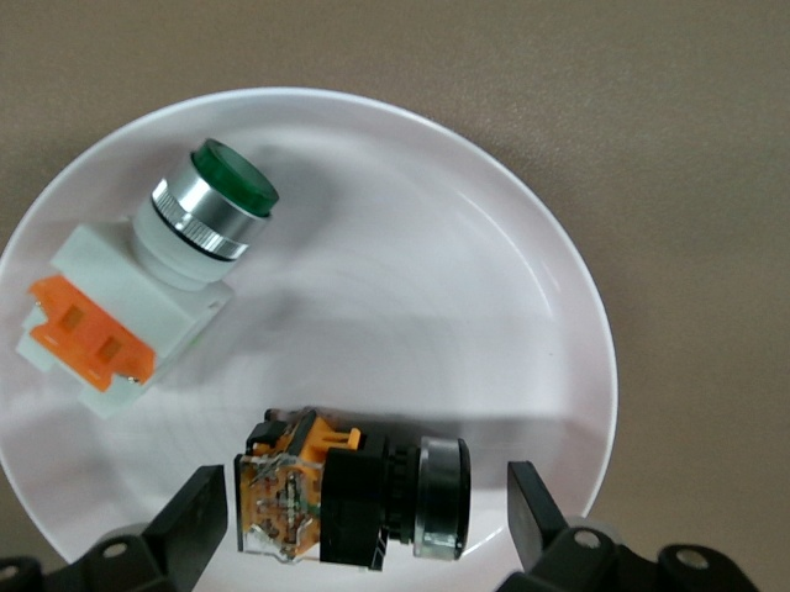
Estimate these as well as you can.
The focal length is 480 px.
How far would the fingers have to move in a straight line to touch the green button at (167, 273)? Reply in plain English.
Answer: Distance is 92 millimeters.
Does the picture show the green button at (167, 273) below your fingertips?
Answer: No.
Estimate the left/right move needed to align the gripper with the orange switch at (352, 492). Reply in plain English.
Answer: 2 millimeters to the left to line up with the orange switch at (352, 492).
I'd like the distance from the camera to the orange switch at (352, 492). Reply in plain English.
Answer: The camera is 134 millimeters from the orange switch at (352, 492).
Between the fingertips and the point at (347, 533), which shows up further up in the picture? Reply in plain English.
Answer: The fingertips are further up in the picture.
